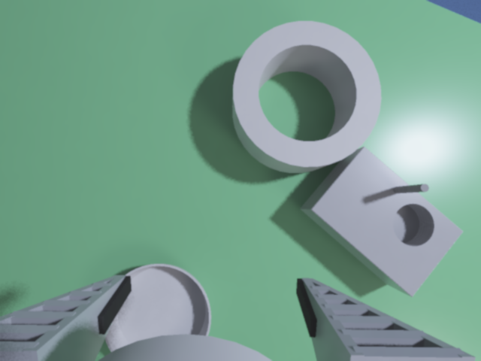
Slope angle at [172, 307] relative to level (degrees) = 0
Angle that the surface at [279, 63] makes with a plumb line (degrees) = 0
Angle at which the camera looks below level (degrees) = 85
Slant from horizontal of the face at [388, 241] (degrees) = 0
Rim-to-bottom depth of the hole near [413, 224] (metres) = 0.019
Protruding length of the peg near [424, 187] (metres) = 0.035
